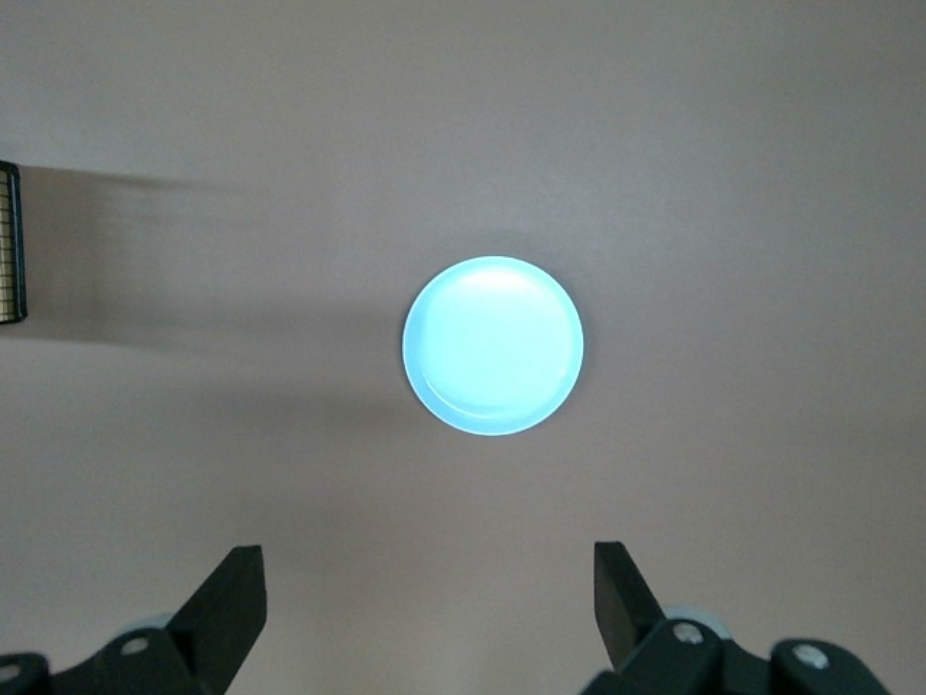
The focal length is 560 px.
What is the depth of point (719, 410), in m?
0.61
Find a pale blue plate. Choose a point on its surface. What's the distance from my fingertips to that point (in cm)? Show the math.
Where the fingertips would meet: pixel (429, 553), depth ≈ 16.4 cm
Pale blue plate: pixel (492, 346), depth ≈ 59.1 cm
Ahead = object depth - fingertip depth = 59.1 - 16.4 = 42.7 cm
Right of the fingertips ≈ 3.8 cm
Down from the fingertips ≈ -6.3 cm
Distance = √(ahead² + right² + down²) = √(42.7² + 3.8² + (-6.3)²) = 43.3 cm
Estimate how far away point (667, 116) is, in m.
0.56
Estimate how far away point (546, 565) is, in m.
0.63
